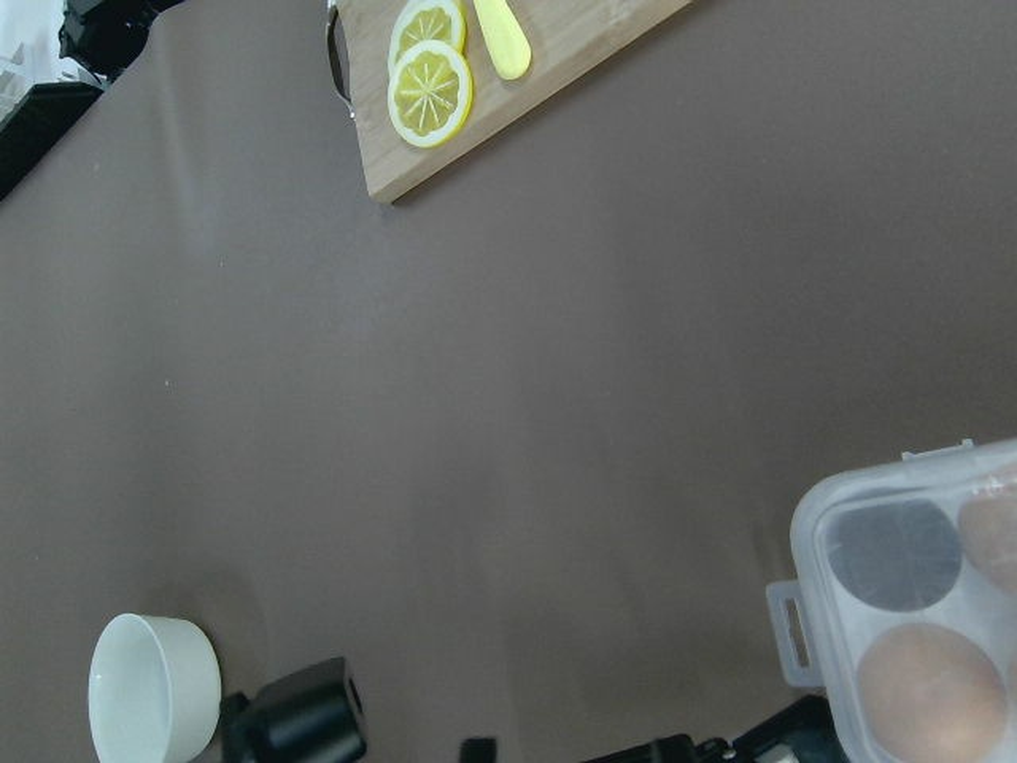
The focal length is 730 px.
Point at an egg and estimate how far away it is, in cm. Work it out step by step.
Pixel: (987, 523)
Endpoints: (987, 495), (987, 577)
Size in pixels = 577 - 495 = 82 px
True size: about 2.6 cm
Depth = focal length * true size / size in pixels = 730 * 2.6 / 82 = 23.1 cm
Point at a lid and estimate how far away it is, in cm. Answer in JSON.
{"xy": [901, 596], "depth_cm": 25.0}
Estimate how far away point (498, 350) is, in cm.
40.9
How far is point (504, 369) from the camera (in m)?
0.405
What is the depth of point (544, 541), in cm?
37.8
